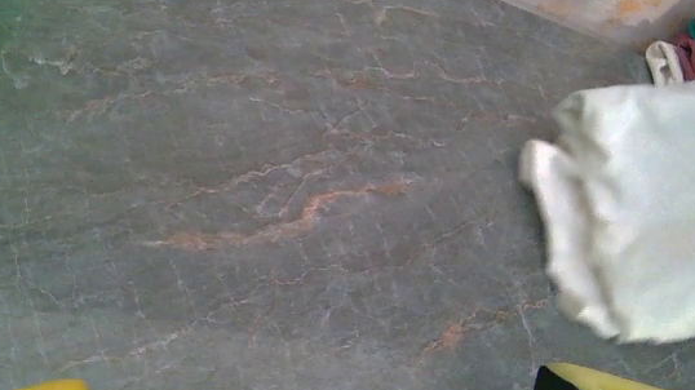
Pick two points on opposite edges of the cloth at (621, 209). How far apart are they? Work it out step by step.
Physical size: about 18.1 cm
Edge pixels: (621, 87), (621, 341)
Size in the image = 341 - 87 = 254 px
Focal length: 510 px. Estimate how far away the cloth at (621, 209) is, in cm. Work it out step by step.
Depth = focal length * physical size / size in the image = 510 * 18.1 / 254 = 36.3 cm
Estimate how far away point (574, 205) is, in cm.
39.0
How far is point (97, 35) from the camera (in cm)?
30.4
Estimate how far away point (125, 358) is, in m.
0.232
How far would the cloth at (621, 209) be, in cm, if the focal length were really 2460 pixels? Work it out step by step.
Depth = focal length * physical size / size in the image = 2460 * 18.1 / 254 = 175.3 cm
